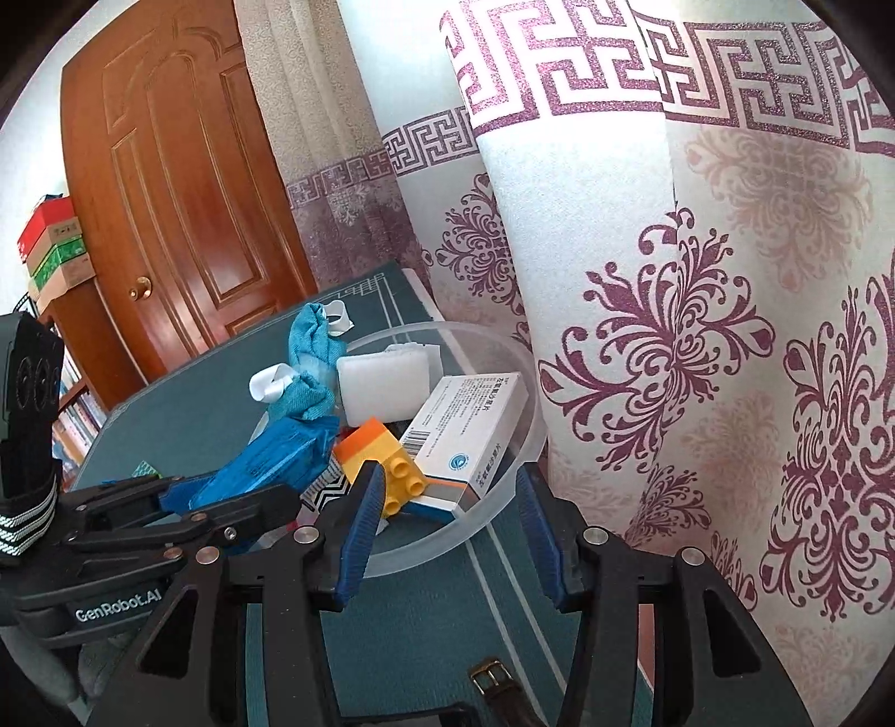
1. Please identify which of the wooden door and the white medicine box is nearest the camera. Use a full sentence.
When the wooden door and the white medicine box are compared by distance to the camera, the closer is the white medicine box.
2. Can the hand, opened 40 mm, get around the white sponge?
nope
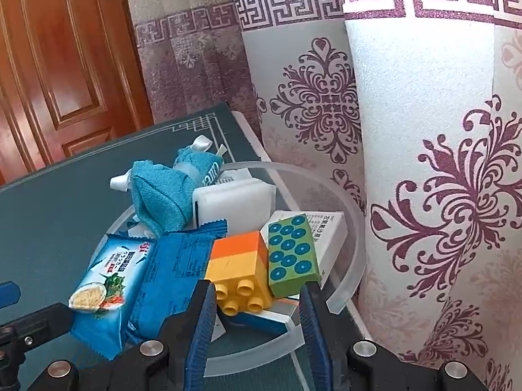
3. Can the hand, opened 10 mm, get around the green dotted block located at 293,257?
nope
